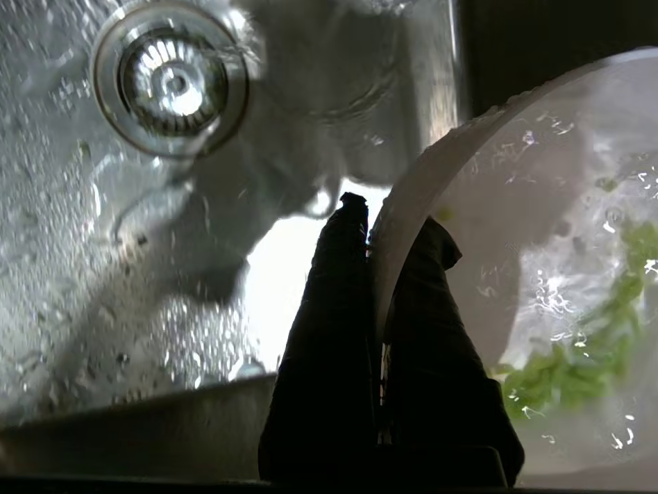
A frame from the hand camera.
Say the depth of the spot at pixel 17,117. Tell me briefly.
About 346 millimetres.

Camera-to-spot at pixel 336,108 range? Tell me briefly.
Somewhere near 379 millimetres.

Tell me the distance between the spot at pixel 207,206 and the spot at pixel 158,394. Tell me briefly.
My estimate is 188 millimetres.

